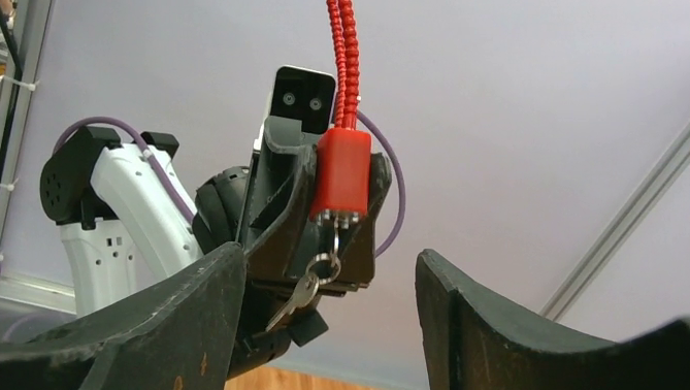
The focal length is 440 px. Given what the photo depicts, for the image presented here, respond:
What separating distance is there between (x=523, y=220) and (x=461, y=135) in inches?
8.89

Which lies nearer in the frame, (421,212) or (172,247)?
(172,247)

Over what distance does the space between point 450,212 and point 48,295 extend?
68.6cm

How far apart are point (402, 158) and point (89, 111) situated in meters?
0.474

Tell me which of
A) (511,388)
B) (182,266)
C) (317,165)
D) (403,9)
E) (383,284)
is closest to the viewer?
(511,388)

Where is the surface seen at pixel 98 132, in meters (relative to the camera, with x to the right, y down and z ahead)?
(-0.227, -0.058, 0.407)

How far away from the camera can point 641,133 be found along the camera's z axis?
0.791 metres

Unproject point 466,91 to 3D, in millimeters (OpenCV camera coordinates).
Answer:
(193, -164, 703)

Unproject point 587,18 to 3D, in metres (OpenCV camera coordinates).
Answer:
(0.376, -0.274, 0.683)

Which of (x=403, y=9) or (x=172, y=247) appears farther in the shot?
(x=403, y=9)

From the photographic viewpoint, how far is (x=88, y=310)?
45.9 cm

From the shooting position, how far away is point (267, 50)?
62.9 centimetres

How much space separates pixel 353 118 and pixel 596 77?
2.365ft

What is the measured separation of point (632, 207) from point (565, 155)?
19.8 cm

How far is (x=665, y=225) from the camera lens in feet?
2.624

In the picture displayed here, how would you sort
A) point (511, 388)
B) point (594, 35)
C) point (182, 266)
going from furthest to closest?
point (594, 35) → point (182, 266) → point (511, 388)

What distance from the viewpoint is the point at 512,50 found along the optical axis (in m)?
0.687

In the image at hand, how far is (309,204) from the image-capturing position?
0.164 m

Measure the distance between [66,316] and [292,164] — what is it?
677 mm

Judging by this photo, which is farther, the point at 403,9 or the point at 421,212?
the point at 421,212

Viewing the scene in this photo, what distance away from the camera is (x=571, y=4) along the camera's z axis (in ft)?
2.202

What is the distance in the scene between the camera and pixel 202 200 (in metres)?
0.336

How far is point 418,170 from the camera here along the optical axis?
0.751 m
